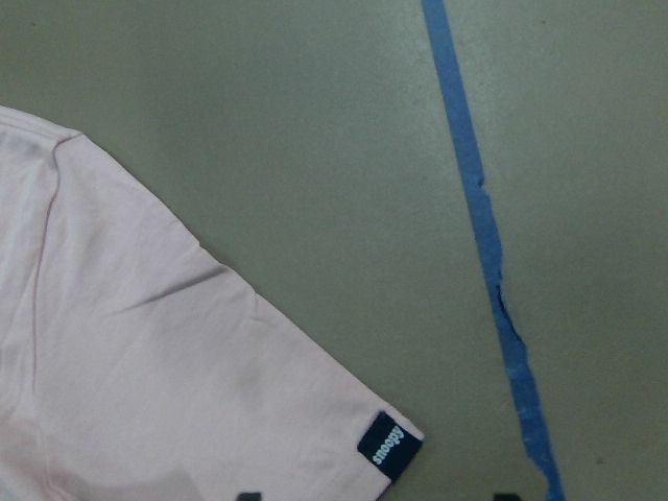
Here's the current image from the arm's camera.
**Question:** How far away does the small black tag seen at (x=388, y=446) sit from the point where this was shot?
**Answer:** roughly 20.1 cm

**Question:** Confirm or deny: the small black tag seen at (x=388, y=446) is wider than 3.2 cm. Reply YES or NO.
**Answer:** NO

